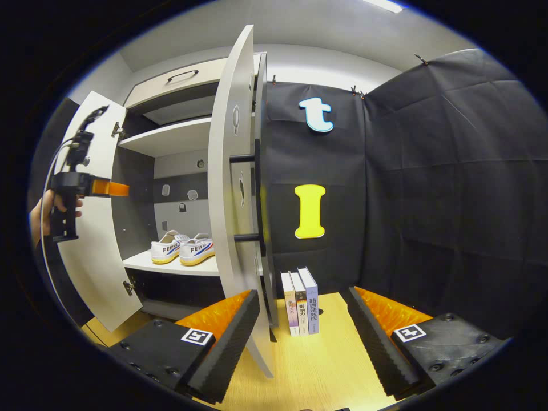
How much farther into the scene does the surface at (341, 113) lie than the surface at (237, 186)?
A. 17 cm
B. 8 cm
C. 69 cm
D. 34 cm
C
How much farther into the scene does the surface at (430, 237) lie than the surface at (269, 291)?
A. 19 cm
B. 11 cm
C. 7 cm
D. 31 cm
B
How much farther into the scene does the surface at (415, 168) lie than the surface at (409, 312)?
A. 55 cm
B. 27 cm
A
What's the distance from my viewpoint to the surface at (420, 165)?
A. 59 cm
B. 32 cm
A
